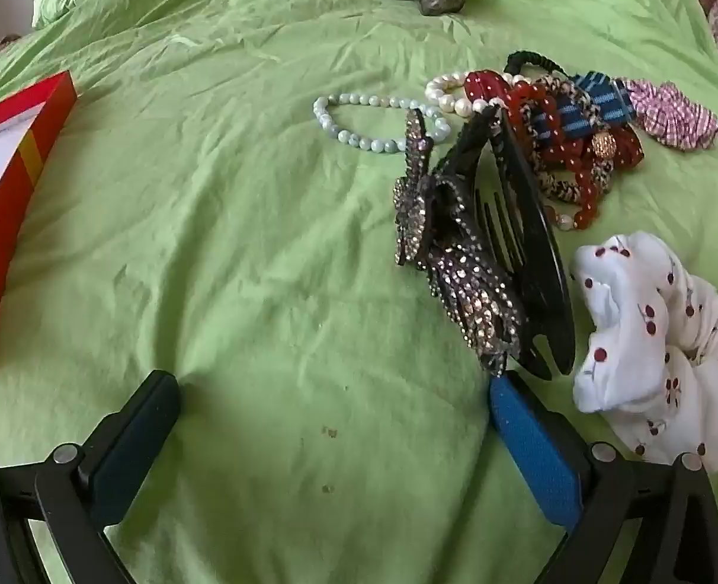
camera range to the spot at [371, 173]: 141 mm
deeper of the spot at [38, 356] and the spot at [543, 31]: The spot at [543, 31]
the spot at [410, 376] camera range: 98 mm
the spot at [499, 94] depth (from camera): 157 mm
